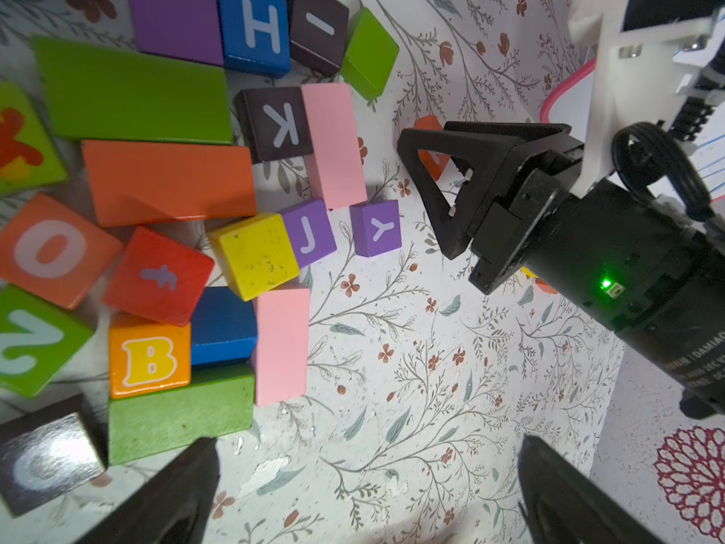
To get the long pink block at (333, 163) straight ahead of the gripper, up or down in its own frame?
It's up.
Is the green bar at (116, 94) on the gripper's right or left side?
Looks like left.
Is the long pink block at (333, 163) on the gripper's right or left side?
Looks like left.
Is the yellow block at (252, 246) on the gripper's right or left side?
Looks like left.
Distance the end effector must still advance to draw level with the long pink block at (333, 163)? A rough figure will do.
About 12 centimetres.
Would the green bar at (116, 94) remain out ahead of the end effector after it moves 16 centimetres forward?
no
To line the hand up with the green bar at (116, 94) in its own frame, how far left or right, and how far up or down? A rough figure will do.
Move 10 centimetres left and 9 centimetres up.
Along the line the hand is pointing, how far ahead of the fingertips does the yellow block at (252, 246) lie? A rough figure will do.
7 centimetres or so.
